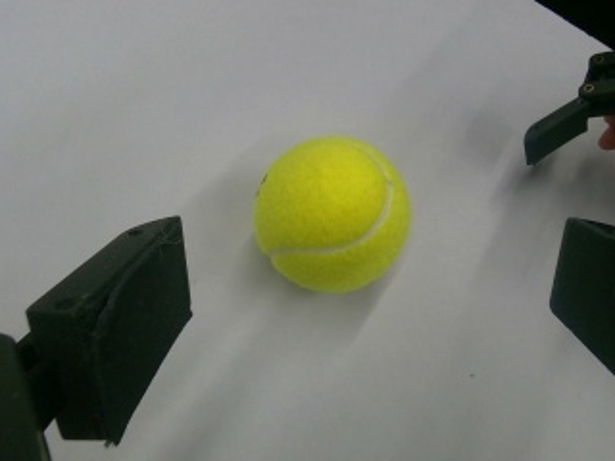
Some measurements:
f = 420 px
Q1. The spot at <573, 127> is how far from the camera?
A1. 23.0 cm.

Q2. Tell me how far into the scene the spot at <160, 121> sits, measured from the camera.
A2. 22.2 cm.

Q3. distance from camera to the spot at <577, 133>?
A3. 23.4 cm.

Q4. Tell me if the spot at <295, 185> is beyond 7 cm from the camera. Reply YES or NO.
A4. YES.

